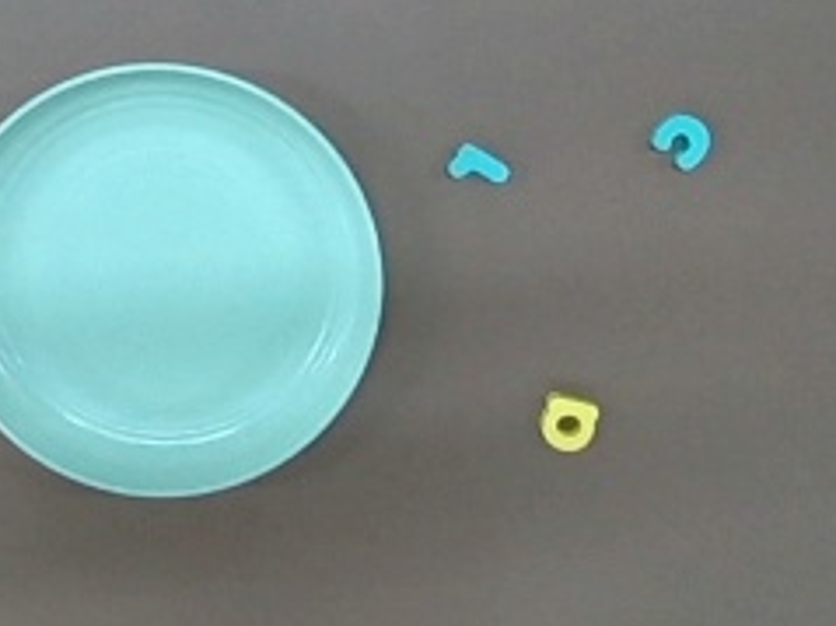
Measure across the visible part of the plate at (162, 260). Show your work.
Physical size ≈ 19.7 cm
Edges: (160, 64), (160, 494)
Size in the image = 494 − 64 = 430 px
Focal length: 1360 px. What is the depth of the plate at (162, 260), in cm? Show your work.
Depth = focal length × physical size ÷ size in the image = 1360 × 19.7 ÷ 430 = 62.3 cm
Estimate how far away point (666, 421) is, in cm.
64.3
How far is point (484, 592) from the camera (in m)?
0.659
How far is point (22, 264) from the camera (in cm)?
62.2
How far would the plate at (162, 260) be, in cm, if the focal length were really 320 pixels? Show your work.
Depth = focal length × physical size ÷ size in the image = 320 × 19.7 ÷ 430 = 14.7 cm
